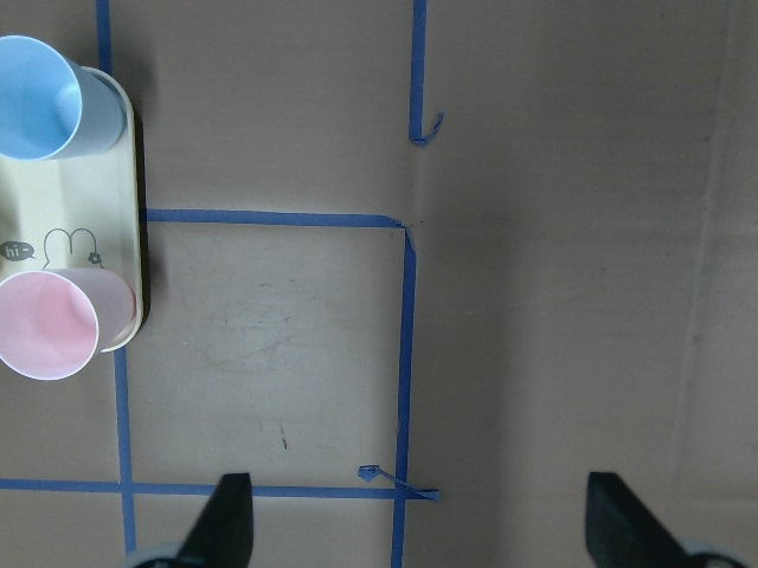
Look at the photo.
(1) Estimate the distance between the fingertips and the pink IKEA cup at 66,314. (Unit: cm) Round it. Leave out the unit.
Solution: 39
